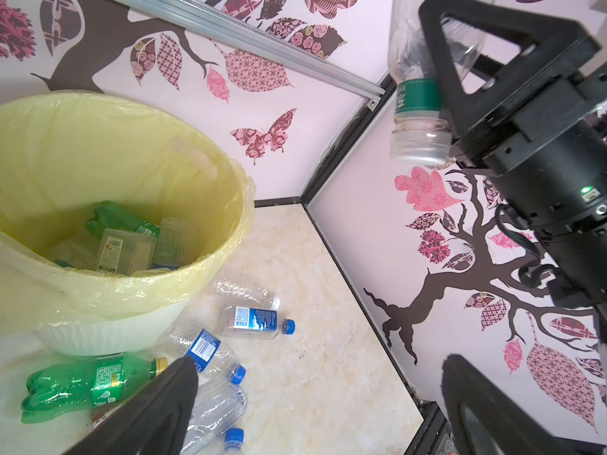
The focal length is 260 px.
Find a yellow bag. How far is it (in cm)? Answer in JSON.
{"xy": [59, 151], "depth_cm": 34.4}
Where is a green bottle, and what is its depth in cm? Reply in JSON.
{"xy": [90, 383], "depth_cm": 35.8}
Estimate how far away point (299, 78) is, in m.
0.594
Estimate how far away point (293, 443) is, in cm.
50.2
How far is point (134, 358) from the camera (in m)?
0.411
